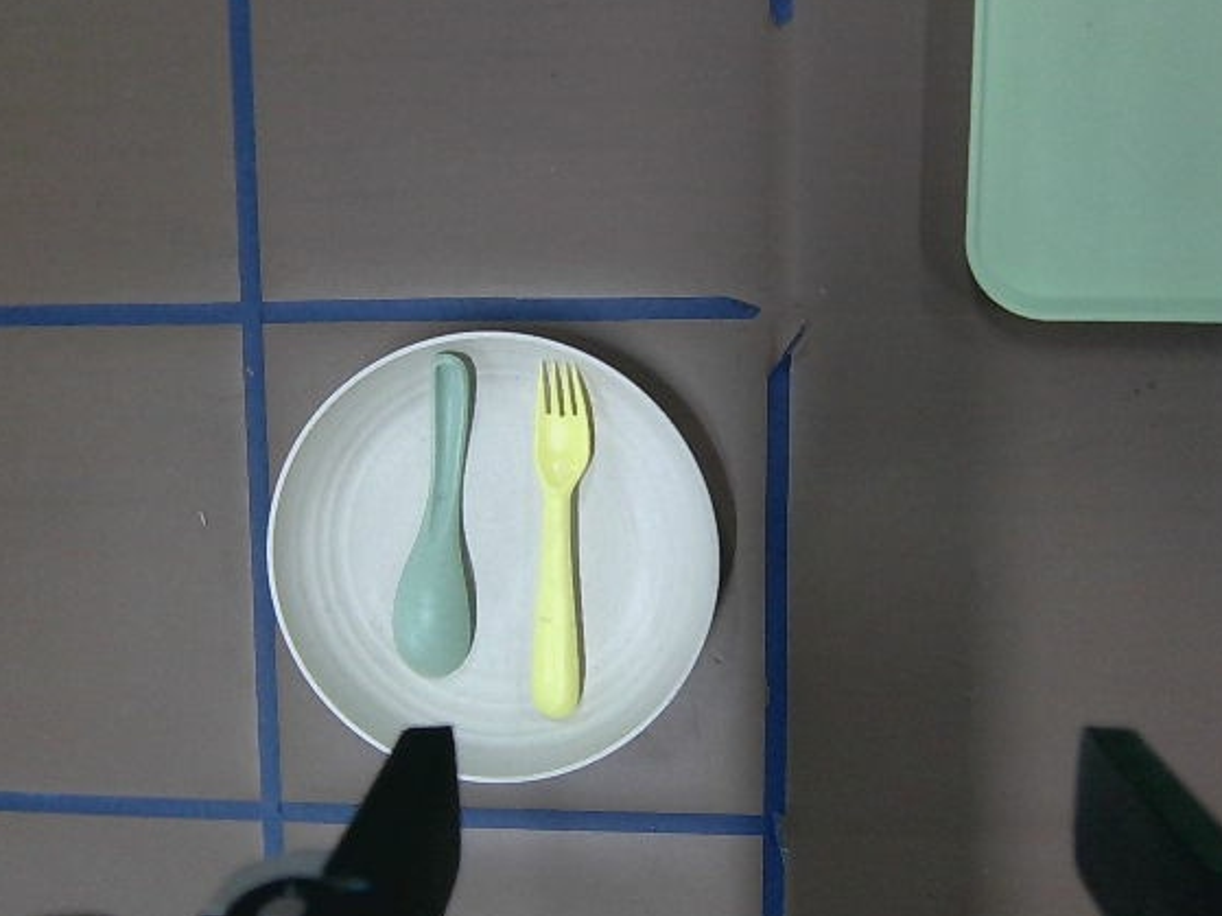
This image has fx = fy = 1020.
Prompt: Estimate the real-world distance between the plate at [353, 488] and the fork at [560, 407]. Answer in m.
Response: 0.106 m

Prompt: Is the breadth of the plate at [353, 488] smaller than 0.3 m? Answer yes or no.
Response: yes

